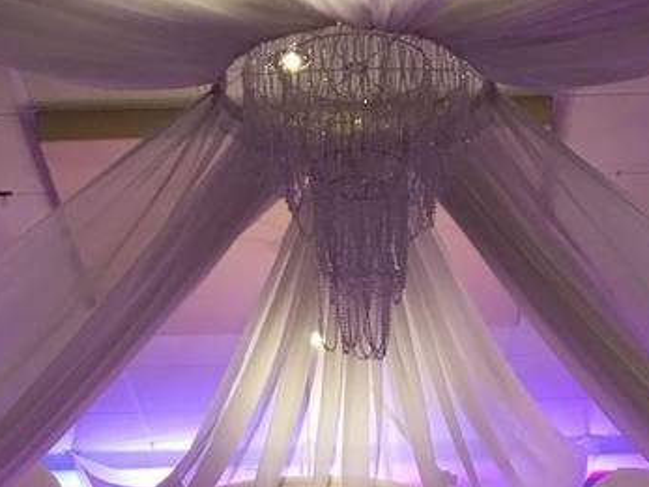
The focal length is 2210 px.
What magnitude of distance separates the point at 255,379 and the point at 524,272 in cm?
92

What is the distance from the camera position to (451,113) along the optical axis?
351cm

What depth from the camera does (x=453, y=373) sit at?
4471 millimetres

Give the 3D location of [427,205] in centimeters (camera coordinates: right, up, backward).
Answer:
(17, 6, -362)

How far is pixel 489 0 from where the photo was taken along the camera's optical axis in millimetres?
3349

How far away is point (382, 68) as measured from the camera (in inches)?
133

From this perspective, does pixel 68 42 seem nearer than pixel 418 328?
Yes

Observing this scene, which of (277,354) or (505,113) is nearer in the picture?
(505,113)

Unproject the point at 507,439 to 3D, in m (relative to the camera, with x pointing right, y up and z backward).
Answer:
(0.39, -0.42, -4.69)

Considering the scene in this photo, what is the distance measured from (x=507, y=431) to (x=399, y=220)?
119 cm

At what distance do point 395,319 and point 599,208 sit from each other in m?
0.72

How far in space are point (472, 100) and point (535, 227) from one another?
299 mm

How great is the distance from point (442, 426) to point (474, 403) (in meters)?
0.15

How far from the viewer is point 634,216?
145 inches

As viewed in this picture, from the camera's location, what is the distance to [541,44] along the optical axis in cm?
338

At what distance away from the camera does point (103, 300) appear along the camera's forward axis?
3687 mm

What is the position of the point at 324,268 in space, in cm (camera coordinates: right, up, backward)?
(0, -4, -367)

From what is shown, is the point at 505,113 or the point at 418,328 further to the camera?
the point at 418,328

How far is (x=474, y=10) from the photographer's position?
3.35 metres

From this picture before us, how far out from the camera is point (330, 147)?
3.49 metres

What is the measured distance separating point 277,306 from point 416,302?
293 mm
